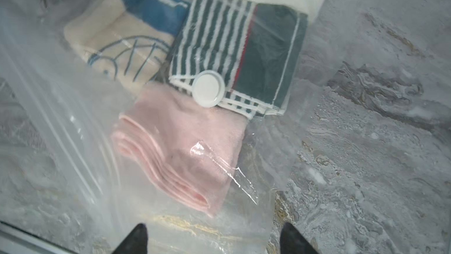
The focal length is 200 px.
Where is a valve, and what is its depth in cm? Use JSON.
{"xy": [207, 88], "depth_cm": 33.0}
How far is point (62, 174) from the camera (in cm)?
36.3
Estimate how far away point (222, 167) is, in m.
0.34
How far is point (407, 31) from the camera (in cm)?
35.7
